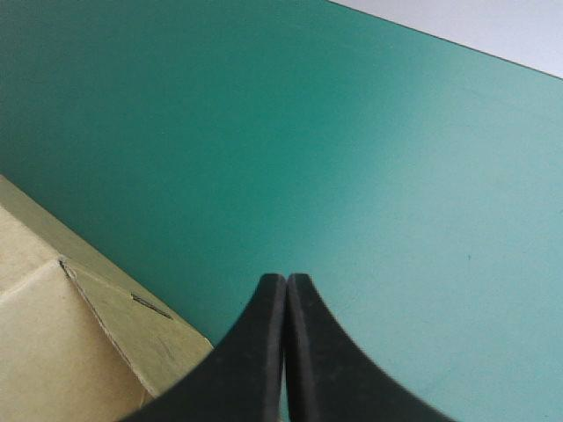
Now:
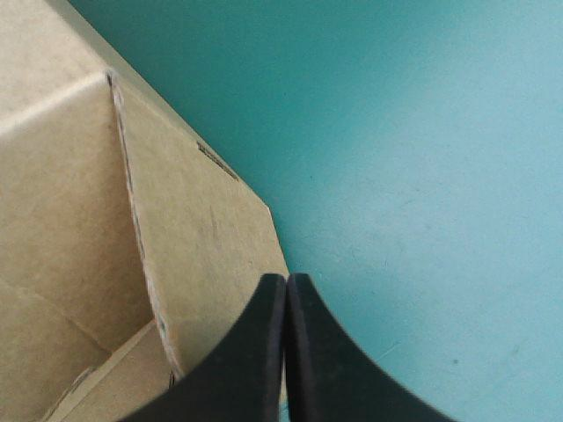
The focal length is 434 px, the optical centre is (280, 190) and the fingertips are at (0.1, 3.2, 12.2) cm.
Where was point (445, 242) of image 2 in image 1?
[370, 347]
